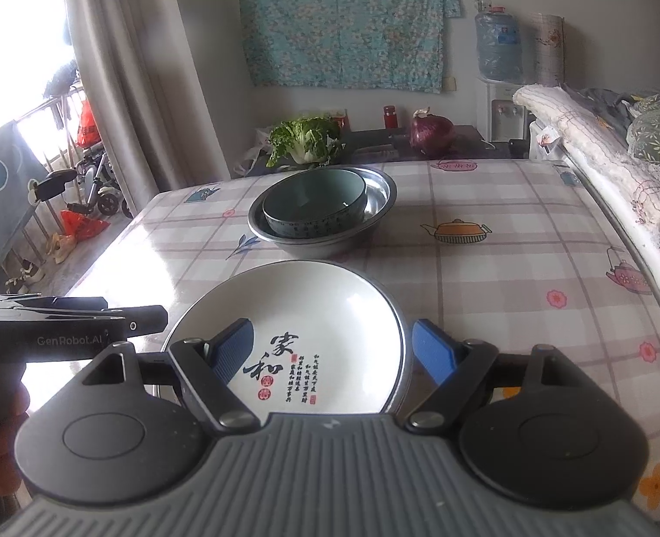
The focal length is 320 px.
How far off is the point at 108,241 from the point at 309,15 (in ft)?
5.990

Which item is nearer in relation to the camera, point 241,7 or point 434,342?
point 434,342

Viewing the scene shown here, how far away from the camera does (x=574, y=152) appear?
408 mm

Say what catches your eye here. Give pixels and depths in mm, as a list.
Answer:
- steel basin (381, 192): 346 mm
- teal bowl (314, 201): 382 mm

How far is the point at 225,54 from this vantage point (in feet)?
5.137

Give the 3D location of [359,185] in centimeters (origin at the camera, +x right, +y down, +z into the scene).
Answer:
(3.3, -9.1, 34.7)

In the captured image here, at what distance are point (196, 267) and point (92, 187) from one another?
1598 mm

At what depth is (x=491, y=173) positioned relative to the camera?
425 millimetres

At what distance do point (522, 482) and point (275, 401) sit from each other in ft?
0.673

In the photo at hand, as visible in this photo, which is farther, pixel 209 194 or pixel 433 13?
pixel 433 13

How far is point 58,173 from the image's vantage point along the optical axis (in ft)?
4.521

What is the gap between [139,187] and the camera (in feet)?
4.731

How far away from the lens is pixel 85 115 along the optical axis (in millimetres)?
1453

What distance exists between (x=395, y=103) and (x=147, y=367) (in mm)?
2105

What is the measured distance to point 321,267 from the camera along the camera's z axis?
276 mm

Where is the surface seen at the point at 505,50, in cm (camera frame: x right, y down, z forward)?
(95.4, -115.7, 125.7)

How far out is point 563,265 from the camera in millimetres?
265

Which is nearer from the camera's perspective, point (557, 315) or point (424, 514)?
point (424, 514)
